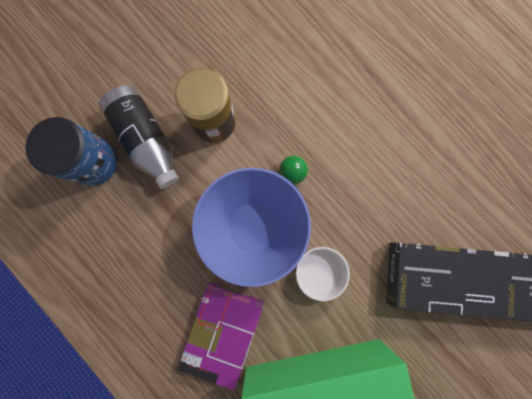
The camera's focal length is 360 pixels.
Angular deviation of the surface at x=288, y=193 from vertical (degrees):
23
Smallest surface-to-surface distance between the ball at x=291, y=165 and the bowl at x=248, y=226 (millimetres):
23
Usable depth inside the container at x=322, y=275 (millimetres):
25
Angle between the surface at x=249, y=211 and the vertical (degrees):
90
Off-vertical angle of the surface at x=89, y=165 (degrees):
0
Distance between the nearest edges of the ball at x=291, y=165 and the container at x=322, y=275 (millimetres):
96
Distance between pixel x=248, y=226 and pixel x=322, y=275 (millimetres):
131
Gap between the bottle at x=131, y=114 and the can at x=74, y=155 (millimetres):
18
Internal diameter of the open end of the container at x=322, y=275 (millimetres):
70
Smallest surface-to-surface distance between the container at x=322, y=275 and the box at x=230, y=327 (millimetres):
56
